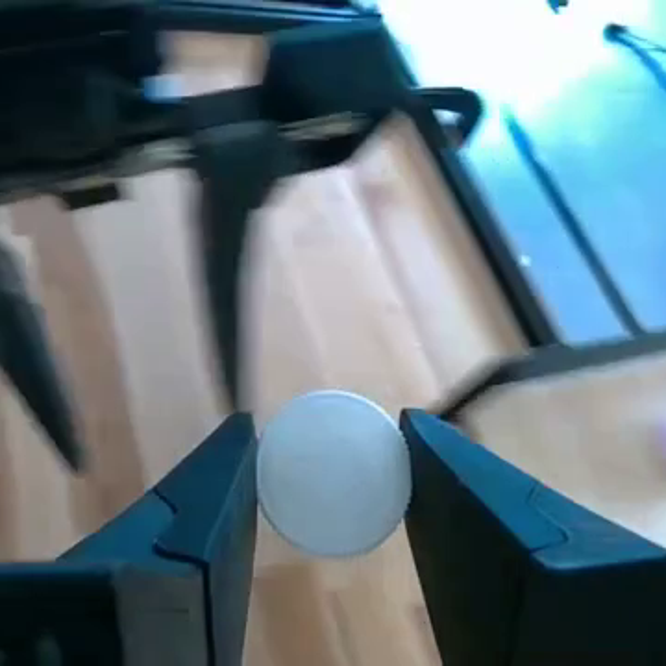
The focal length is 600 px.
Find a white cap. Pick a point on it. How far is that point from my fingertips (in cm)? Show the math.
Where the fingertips would meet: at (332, 434), depth ≈ 10.9 cm
White cap: at (333, 456), depth ≈ 9.5 cm
Forward = object depth - fingertip depth = 9.5 - 10.9 = -1.4 cm
Right of the fingertips ≈ -0.1 cm
Down from the fingertips ≈ 0.1 cm
Total distance = √(forward² + right² + down²) = √((-1.4)² + (-0.1)² + 0.1²) = 1.4 cm
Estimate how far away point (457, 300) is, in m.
0.495
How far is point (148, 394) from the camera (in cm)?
37.8
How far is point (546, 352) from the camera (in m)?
0.245
